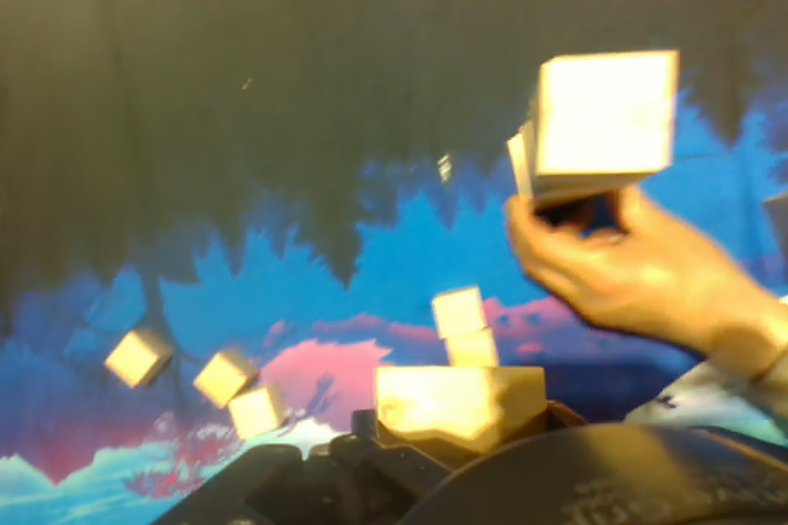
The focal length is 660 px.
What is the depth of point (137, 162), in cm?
53.0
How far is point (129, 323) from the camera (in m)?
0.537
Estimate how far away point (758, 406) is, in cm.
45.6
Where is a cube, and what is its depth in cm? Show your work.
Location: (226, 376)
Edges: (208, 397), (243, 358)
Apparent size = sqrt((243 - 208)^2 + (397 - 358)^2) = 52 px
Physical size: about 3.9 cm
Distance from the camera = focal length * physical size / apparent size = 660 * 3.9 / 52 = 49.5 cm
